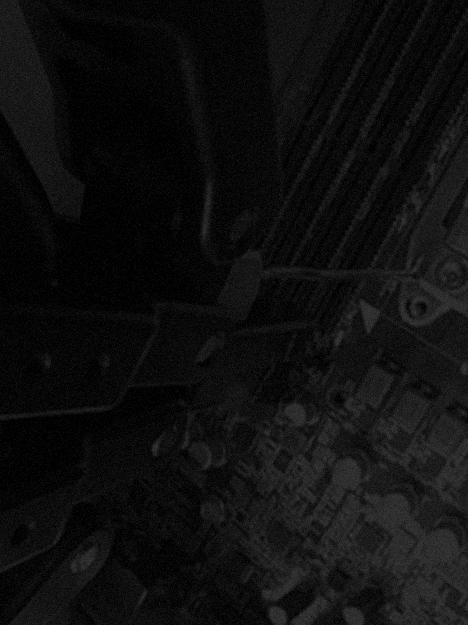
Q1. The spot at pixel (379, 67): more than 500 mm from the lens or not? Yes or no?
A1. no

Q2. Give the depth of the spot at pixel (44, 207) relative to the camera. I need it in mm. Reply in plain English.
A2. 87 mm, roughly.

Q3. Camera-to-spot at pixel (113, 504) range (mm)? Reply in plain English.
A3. 260 mm from the camera.

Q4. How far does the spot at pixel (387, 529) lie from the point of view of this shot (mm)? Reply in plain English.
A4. It's about 216 mm away.

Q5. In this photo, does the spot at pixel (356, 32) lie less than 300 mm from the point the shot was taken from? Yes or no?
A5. yes

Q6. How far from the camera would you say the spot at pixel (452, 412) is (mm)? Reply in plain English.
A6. The spot at pixel (452, 412) sits about 201 mm away.

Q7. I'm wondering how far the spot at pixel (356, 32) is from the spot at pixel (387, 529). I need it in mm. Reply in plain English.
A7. Approximately 129 mm.

